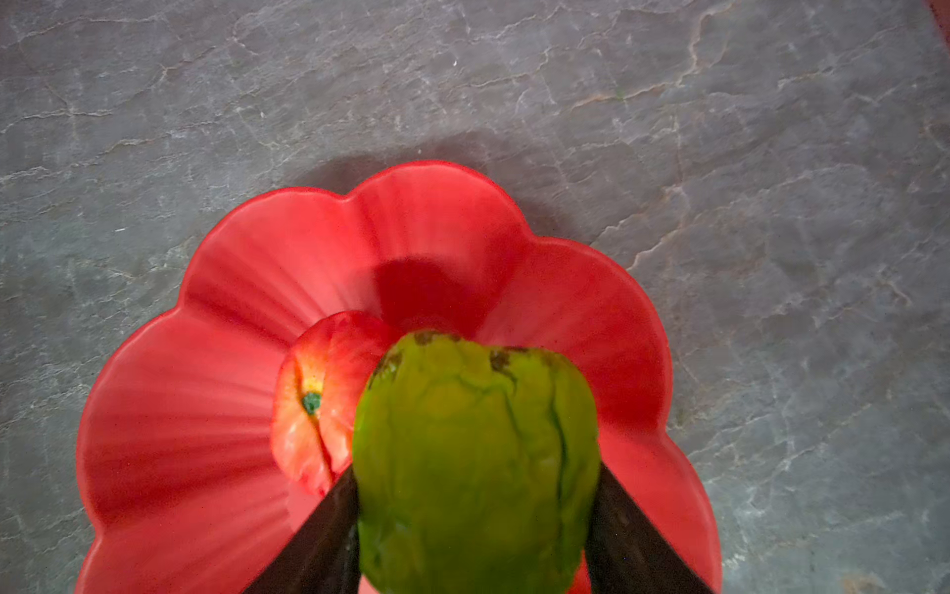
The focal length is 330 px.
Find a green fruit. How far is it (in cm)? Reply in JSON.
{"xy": [476, 454], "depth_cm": 7.3}
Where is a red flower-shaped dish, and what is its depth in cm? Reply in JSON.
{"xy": [423, 250], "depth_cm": 17.5}
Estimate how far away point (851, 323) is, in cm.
17.7
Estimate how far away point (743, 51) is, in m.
0.208
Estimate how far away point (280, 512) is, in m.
0.174
